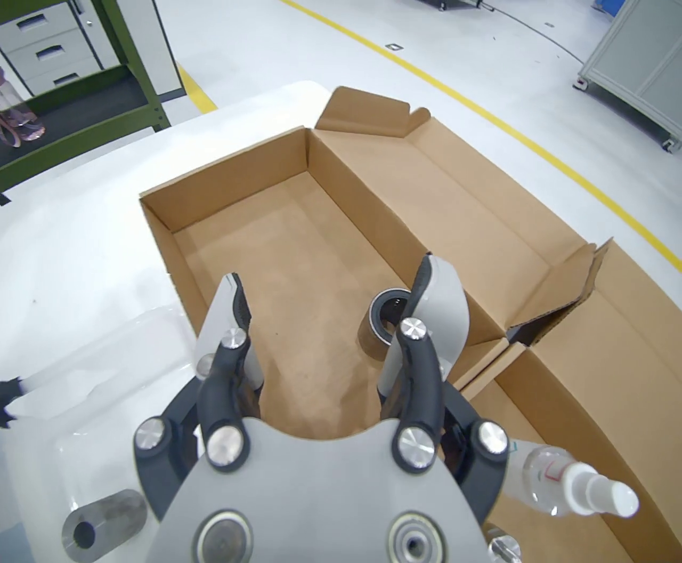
shallower of the spot at pixel column 196, row 78 and the spot at pixel column 574, row 201: spot at pixel column 574, row 201
camera depth of the spot at pixel column 442, row 60 (meters): 1.89
nearer the camera, the spot at pixel column 559, row 318 or the spot at pixel column 194, row 305: spot at pixel column 559, row 318
farther object (the spot at pixel column 549, row 13 | the spot at pixel column 354, row 75): spot at pixel column 549, row 13
measured distance the spot at pixel column 559, row 318 to the spot at pixel column 196, row 78 (meters): 2.18
